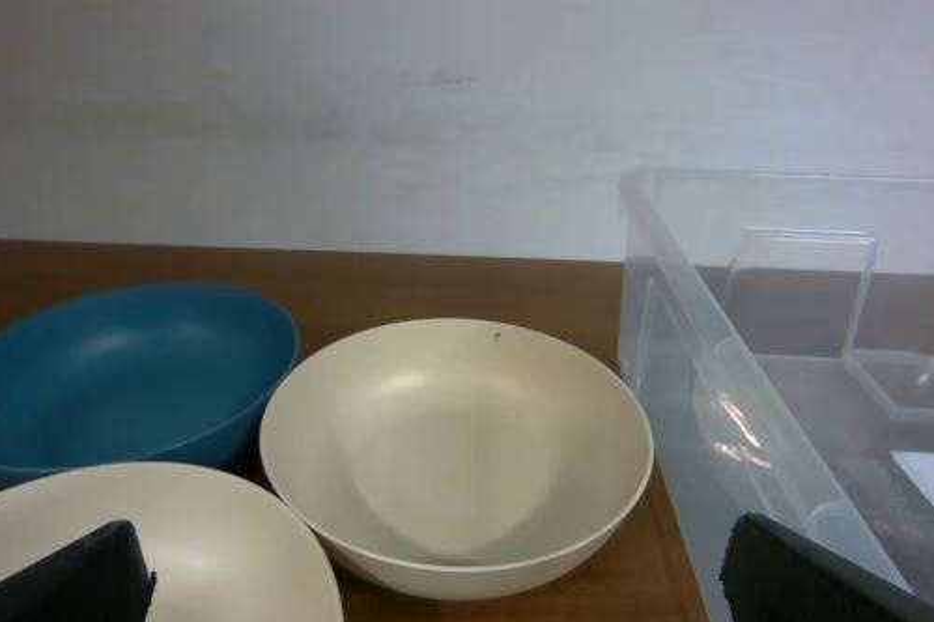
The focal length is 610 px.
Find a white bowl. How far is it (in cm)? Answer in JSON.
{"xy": [454, 439], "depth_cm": 37.1}
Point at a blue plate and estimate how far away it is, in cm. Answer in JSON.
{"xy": [131, 376], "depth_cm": 42.6}
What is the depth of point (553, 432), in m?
0.366
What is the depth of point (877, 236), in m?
0.367
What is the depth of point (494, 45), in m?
0.527
